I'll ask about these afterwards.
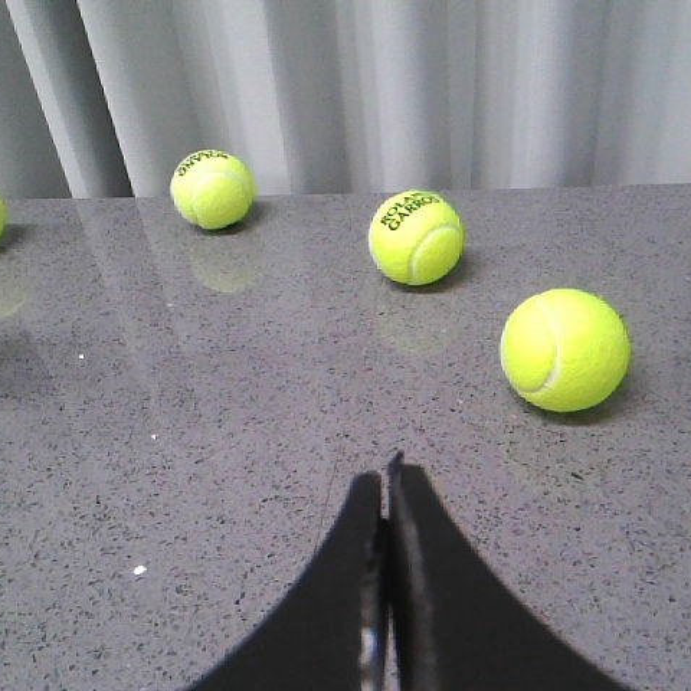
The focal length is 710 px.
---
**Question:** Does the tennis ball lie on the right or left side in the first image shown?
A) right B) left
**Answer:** A

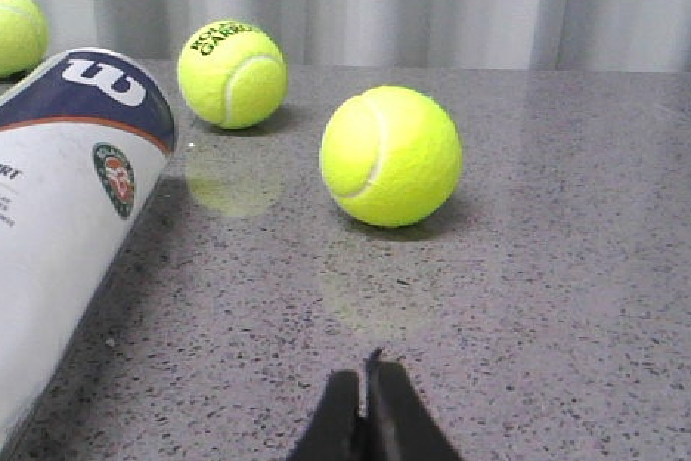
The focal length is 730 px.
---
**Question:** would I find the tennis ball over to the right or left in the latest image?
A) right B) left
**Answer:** B

